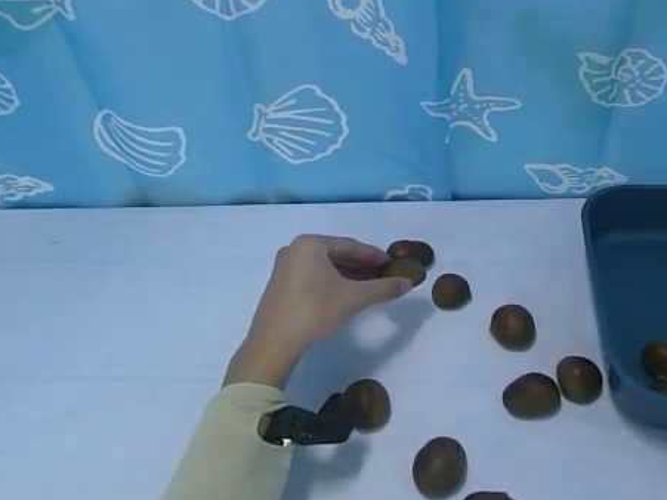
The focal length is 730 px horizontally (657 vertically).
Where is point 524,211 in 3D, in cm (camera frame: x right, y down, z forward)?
(19.7, -4.2, 74.6)

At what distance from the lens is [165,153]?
2.434 ft

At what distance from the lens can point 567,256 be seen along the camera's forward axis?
0.691m

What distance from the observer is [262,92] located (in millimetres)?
683

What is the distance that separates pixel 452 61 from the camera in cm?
63.2

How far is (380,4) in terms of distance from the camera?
591 mm

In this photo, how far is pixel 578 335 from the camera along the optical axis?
62.7 centimetres

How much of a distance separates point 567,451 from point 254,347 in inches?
9.54

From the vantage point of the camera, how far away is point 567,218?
28.87 inches

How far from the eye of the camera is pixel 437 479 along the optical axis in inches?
21.39

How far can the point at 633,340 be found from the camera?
590 mm

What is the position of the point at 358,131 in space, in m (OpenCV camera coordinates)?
(0.024, -0.128, 0.714)

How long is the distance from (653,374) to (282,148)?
0.407m

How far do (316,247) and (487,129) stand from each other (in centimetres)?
23.4

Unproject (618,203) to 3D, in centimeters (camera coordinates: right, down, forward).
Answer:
(26.2, -4.5, 65.1)
